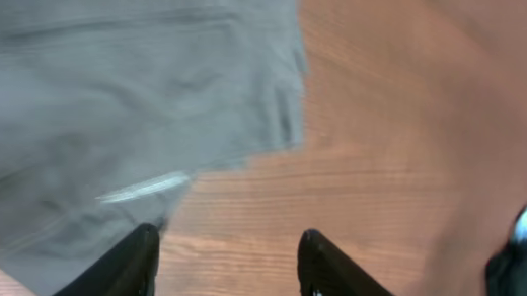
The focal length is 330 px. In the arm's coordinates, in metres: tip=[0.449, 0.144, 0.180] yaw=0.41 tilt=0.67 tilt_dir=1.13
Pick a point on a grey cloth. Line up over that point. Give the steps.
Grey cloth: at (163, 51)
Where the gripper would land: (124, 171)
Offset right in the picture: about 0.019 m
Offset up in the picture: about 0.074 m
Picture right, in the arm's axes = (cos(yaw), sin(yaw)) = (cos(0.41), sin(0.41)) = (0.917, 0.399)
Picture up, in the arm's axes = (-sin(yaw), cos(yaw)) = (-0.399, 0.917)
Move = offset right * picture right + offset up * picture up = 0.019 * (0.917, 0.399) + 0.074 * (-0.399, 0.917) = (-0.012, 0.075) m
New position = tip + move = (0.449, 0.144) + (-0.012, 0.075) = (0.437, 0.219) m
Length of the move = sqrt((-0.012)^2 + 0.075^2) = 0.076 m
Lined up already (within 0.02 m)? 0.076 >= 0.02, so no
